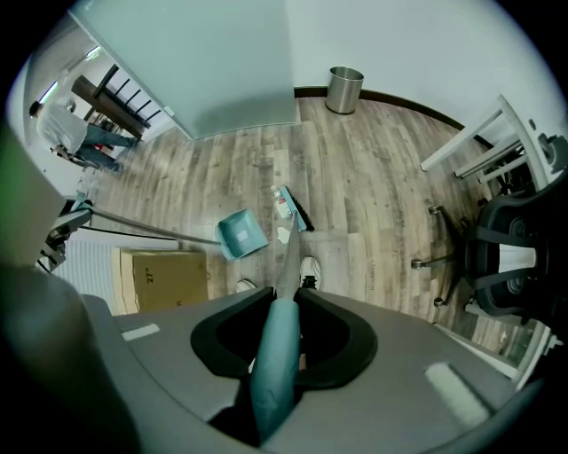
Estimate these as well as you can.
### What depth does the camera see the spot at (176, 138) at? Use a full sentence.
From where the picture was taken, the spot at (176, 138) is about 0.955m away.

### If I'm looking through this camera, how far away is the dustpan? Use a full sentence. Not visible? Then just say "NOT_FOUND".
The z-distance from the camera to the dustpan is 0.713m.

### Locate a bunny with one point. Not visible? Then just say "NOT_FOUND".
NOT_FOUND

